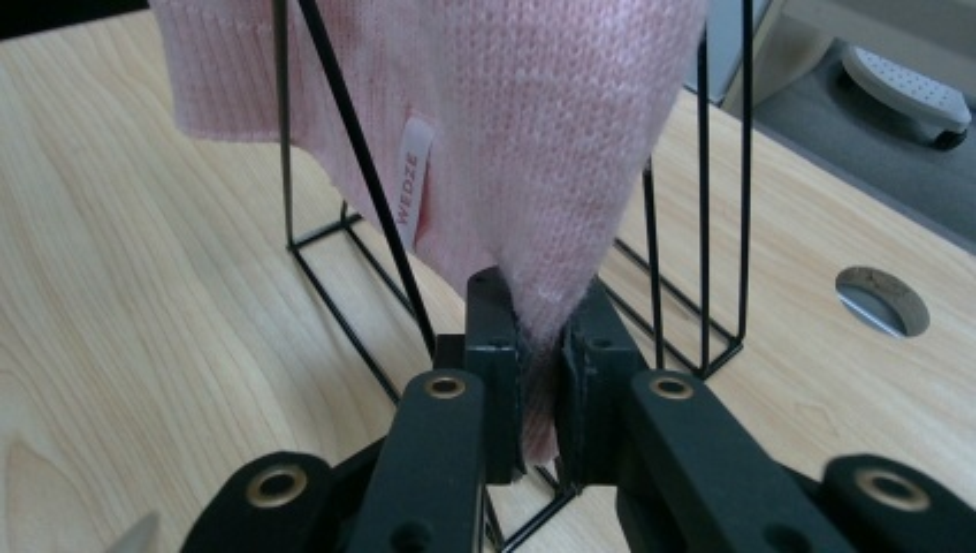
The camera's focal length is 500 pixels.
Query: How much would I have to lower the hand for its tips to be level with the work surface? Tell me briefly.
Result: To bring its tips level with the work surface, the hand must descend 12.5cm.
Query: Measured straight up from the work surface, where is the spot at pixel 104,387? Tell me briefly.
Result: Measured up from the work surface, the spot at pixel 104,387 is at 0.0cm.
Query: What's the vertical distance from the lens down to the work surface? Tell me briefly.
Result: The camera is 21.7cm above the work surface.
